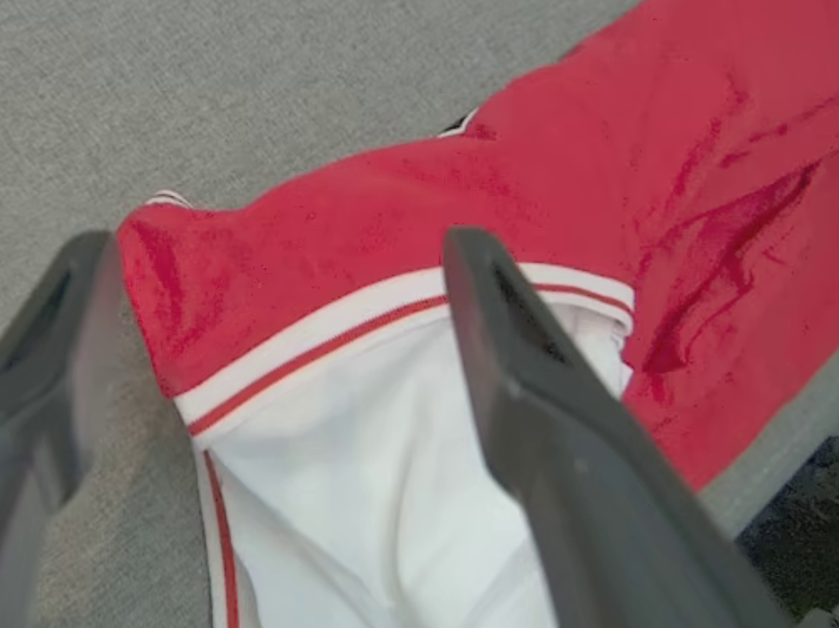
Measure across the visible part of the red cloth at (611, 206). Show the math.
Real size ≈ 15.4 cm
Edges: (549, 65), (725, 465)
Size in the image = √((725 − 549)² + (465 − 65)²) = 437 px
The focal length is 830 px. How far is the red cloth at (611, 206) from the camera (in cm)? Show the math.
Depth = focal length × real size ÷ size in the image = 830 × 15.4 ÷ 437 = 29.2 cm
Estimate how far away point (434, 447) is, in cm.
25.1
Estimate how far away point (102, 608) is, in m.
0.240
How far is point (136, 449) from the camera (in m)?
0.253
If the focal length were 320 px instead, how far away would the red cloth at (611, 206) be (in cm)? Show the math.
Depth = focal length × real size ÷ size in the image = 320 × 15.4 ÷ 437 = 11.3 cm
